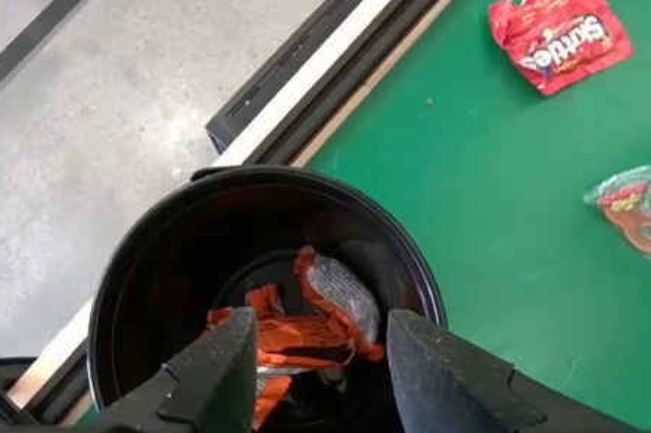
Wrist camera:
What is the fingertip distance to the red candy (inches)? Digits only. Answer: 11.8
